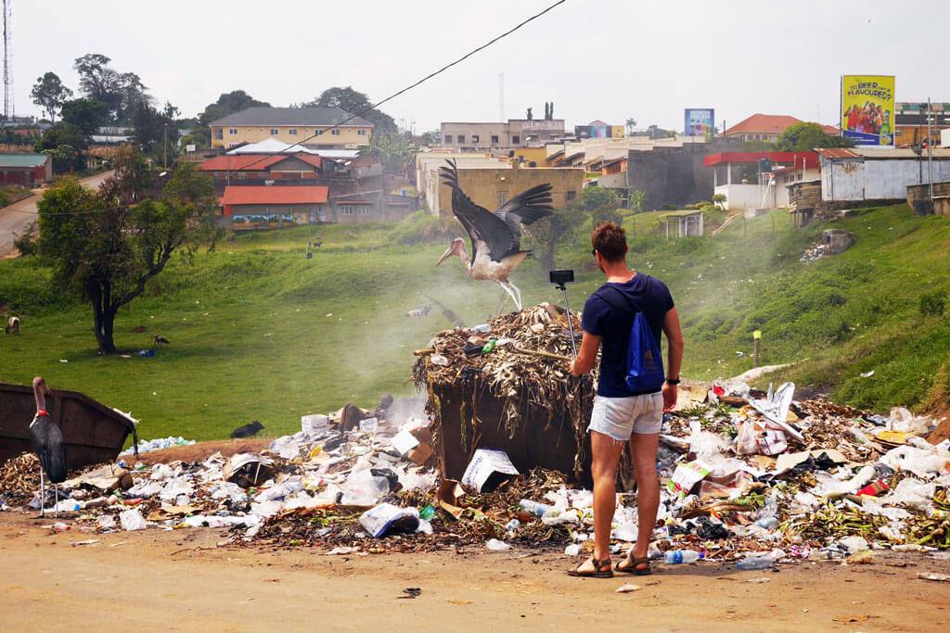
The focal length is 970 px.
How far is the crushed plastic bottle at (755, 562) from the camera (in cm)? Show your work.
Opposite edges: (735, 564), (774, 562)
Real size ≈ 21.4 cm
Apparent size = √((774 - 735)² + (564 - 562)²) = 39 px
Distance = focal length · real size / apparent size = 970 · 21.4 / 39 = 532.3 cm
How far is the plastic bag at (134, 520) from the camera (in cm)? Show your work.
Opposite edges: (119, 522), (147, 522)
Real size ≈ 21.4 cm
Apparent size = 147 - 119 = 28 px
Distance = focal length · real size / apparent size = 970 · 21.4 / 28 = 741.4 cm
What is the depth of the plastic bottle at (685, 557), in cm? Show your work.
Opposite edges: (663, 557), (703, 556)
Real size ≈ 22.5 cm
Apparent size = √((703 - 663)² + (557 - 556)²) = 40 px
Distance = focal length · real size / apparent size = 970 · 22.5 / 40 = 545.6 cm
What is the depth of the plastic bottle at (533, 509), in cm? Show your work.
Opposite edges: (519, 503), (548, 512)
Real size ≈ 21.3 cm
Apparent size = √((548 - 519)² + (512 - 503)²) = 30 px
Distance = focal length · real size / apparent size = 970 · 21.3 / 30 = 688.7 cm
